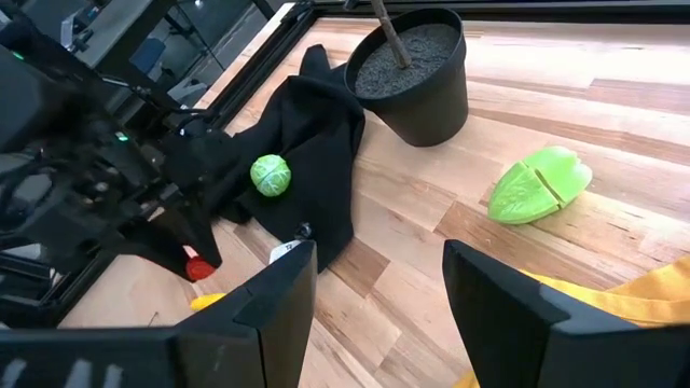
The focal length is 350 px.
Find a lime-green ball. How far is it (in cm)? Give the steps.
Position in the image: (272, 176)
Edge pixels: (261, 156), (280, 193)
Size in pixels = √((280 − 261)² + (193 − 156)²) = 42 px
Actual size ≈ 5.3 cm
Depth = focal length × actual size ÷ size in pixels = 350 × 5.3 ÷ 42 = 44.2 cm
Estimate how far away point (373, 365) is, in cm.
29.3
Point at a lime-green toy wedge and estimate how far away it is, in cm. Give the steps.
Position in the image: (544, 181)
Edge pixels: (523, 160), (549, 213)
Size in pixels = √((549 − 523)² + (213 − 160)²) = 59 px
Actual size ≈ 4.7 cm
Depth = focal length × actual size ÷ size in pixels = 350 × 4.7 ÷ 59 = 27.9 cm
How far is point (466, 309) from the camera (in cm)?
8.9
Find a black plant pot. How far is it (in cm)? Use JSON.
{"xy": [423, 112], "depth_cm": 32.4}
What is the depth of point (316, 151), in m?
0.453
